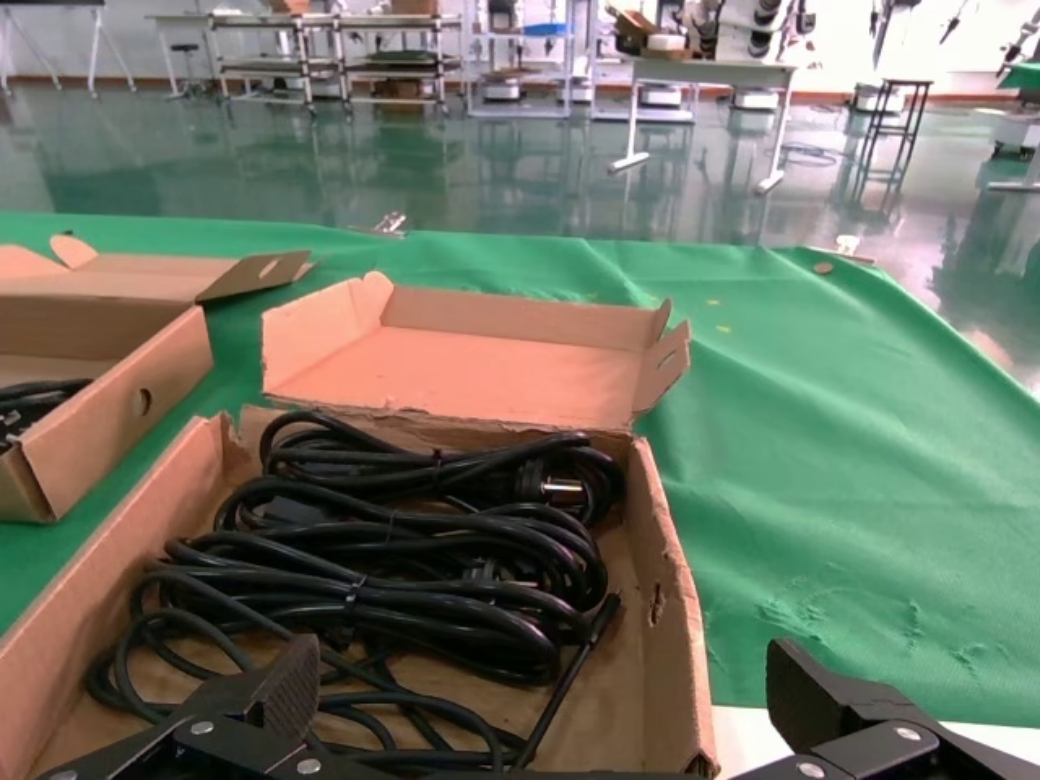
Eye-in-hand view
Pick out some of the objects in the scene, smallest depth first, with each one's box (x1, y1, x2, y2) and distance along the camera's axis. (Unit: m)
1. black cable bundle: [88, 411, 624, 775], 0.278 m
2. black cable bundle: [0, 379, 91, 453], 0.374 m
3. open cardboard box: [0, 273, 717, 780], 0.460 m
4. open cardboard box: [0, 236, 309, 523], 0.471 m
5. white folding table: [609, 58, 796, 193], 2.659 m
6. open cardboard box: [614, 10, 661, 44], 2.957 m
7. black stool: [864, 78, 933, 162], 3.465 m
8. metal shelf rack: [338, 15, 462, 114], 4.123 m
9. metal shelf rack: [585, 0, 699, 124], 4.147 m
10. metal shelf rack: [462, 0, 575, 119], 4.350 m
11. metal shelf rack: [210, 13, 348, 114], 4.406 m
12. black stool: [171, 44, 203, 98], 4.681 m

